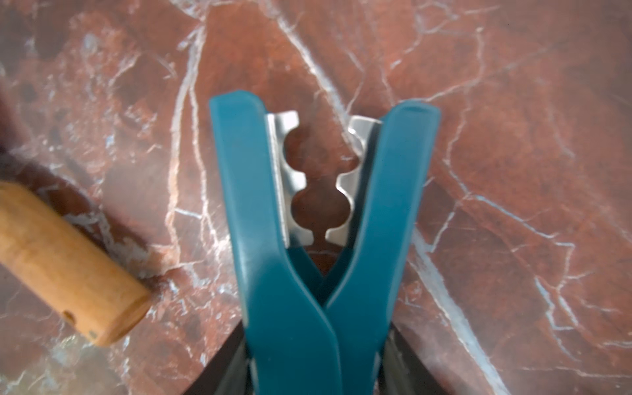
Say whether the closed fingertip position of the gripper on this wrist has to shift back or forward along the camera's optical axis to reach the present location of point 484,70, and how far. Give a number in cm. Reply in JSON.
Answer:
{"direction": "back", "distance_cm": 1.7}

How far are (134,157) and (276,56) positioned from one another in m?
0.075

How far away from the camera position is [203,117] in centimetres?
9.2

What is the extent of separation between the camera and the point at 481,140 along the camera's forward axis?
0.268ft

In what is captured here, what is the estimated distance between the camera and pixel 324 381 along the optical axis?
0.236ft

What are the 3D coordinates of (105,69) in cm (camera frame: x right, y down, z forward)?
(-8.9, -5.0, 9.4)

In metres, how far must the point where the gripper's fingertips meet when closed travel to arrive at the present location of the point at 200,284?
0.055

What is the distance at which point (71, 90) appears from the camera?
0.097m

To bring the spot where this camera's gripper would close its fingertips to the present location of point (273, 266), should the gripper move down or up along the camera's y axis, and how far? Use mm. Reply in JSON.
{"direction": "up", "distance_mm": 30}

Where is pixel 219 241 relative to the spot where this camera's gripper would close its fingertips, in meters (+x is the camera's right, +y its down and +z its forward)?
(-0.043, -0.031, 0.004)

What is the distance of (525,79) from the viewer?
0.077m

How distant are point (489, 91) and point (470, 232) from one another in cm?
4.9

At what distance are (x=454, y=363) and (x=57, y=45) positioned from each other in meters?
0.213

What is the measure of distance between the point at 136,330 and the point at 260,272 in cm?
9.4

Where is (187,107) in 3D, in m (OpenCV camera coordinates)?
(-0.053, -0.035, 0.092)

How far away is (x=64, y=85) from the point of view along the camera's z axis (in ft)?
0.317

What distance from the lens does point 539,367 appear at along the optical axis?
9.1 centimetres

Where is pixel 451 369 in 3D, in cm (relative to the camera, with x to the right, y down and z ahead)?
(5.9, 7.0, 9.6)

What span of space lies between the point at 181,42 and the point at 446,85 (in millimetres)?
103

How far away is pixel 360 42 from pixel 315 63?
18 mm

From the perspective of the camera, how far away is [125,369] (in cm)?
11.5

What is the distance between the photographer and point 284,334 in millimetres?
70
